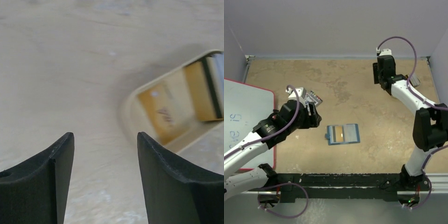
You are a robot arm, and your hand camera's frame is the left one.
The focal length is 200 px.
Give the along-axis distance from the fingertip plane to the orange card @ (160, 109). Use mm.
Around 119 mm.
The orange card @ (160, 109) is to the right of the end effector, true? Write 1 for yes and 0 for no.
1
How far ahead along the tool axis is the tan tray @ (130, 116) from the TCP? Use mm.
Around 105 mm.
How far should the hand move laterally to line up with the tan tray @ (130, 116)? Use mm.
35 mm right.
